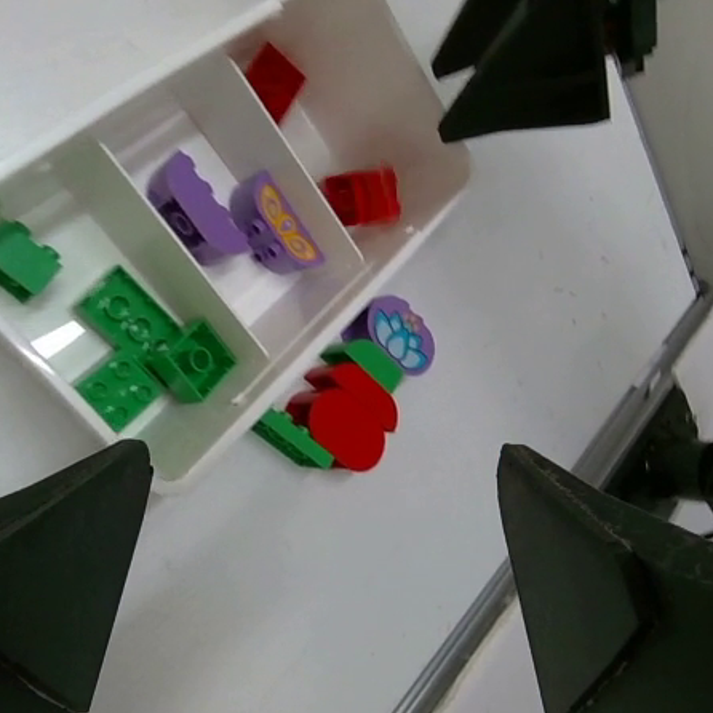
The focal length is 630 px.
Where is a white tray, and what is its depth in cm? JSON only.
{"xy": [366, 109], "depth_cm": 39.4}
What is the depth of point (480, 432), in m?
0.511
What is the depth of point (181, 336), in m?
0.325
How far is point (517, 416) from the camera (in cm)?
54.0
